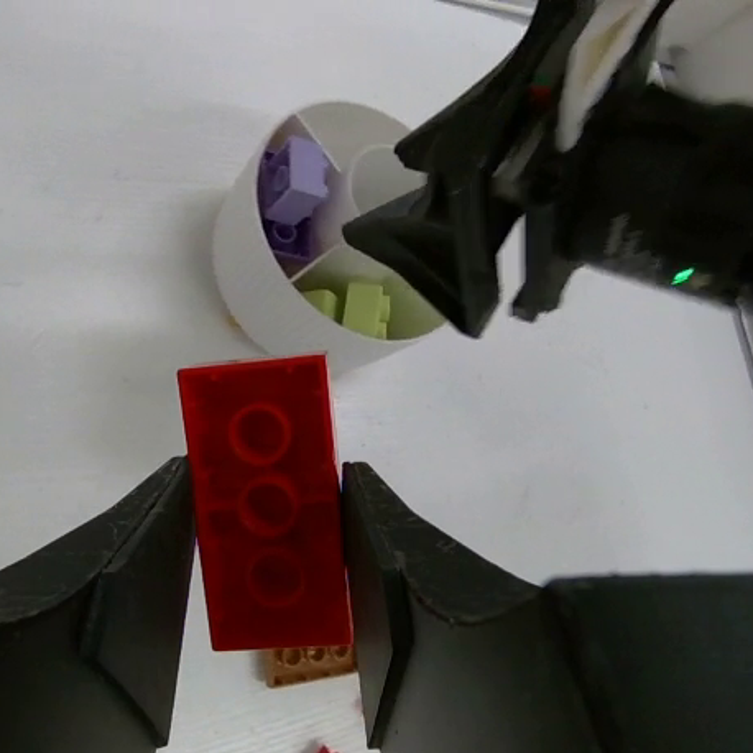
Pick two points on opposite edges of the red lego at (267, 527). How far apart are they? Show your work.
Real size ≈ 6.4 cm
Opposite edges: (251, 362), (280, 649)
Size in the image = sqrt((280 - 251)^2 + (649 - 362)^2) = 288 px
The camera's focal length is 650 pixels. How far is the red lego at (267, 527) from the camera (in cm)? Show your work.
Distance = focal length * real size / size in the image = 650 * 6.4 / 288 = 14.4 cm
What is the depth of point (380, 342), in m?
0.35
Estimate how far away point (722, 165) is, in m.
0.18
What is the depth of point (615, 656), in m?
0.03
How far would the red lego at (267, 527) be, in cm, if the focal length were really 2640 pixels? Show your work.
Distance = focal length * real size / size in the image = 2640 * 6.4 / 288 = 58.7 cm
